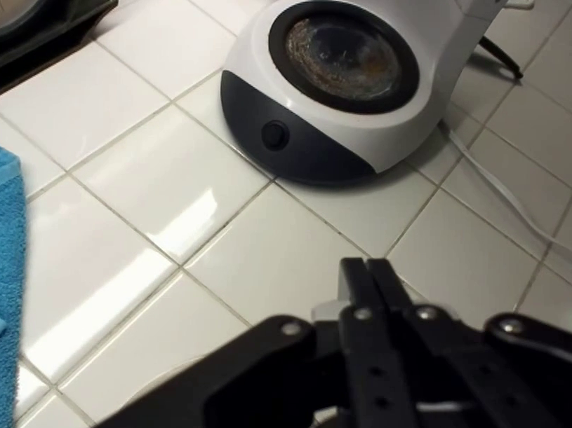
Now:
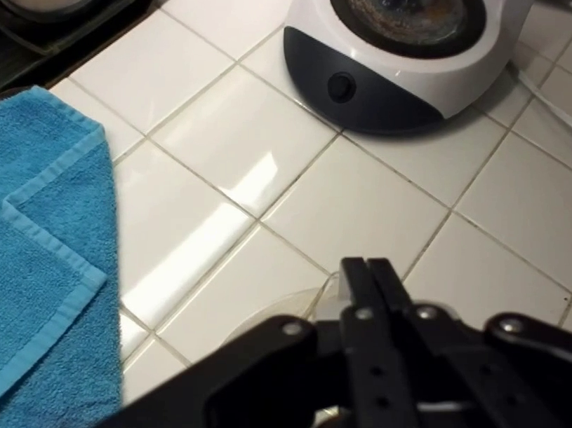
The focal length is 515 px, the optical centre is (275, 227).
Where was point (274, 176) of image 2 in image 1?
[204, 221]
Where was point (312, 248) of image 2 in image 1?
[236, 299]
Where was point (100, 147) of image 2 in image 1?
[13, 182]
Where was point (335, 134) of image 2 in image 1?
[267, 182]
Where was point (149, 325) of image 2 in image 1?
[51, 379]
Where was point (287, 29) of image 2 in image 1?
[225, 73]
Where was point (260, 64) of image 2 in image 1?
[196, 106]
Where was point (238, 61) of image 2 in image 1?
[173, 101]
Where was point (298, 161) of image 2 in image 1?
[228, 207]
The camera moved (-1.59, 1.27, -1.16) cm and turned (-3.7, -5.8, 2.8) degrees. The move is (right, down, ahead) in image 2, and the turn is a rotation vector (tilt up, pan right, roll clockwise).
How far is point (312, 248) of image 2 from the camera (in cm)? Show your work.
Match in image 1: (236, 299)
Lens distortion: small
Corrected for the turn = (236, 299) rotated by (3.7, 5.8, -2.8) degrees = (291, 266)
Parallax in x = 291 - 312 = -21 px
Pixels from centre = 291 - 275 = 16 px
Depth = (focal length * move right - pixels from centre * move ahead) / parallax = (515 * (-1.59) - 16 * (-1.16)) / (-21) = (-818.85 - (-18.56)) / (-21) = -800.29 / (-21) = 38.1 cm
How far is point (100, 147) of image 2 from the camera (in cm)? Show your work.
Match in image 1: (13, 182)
Lens distortion: small
Corrected for the turn = (13, 182) rotated by (3.7, 5.8, -2.8) degrees = (72, 162)
Parallax in x = 72 - 100 = -28 px
Pixels from centre = 72 - 275 = -203 px
Depth = (focal length * move right - pixels from centre * move ahead) / parallax = (515 * (-1.59) - (-203) * (-1.16)) / (-28) = (-818.85 - 235.48) / (-28) = -1054.33 / (-28) = 37.7 cm
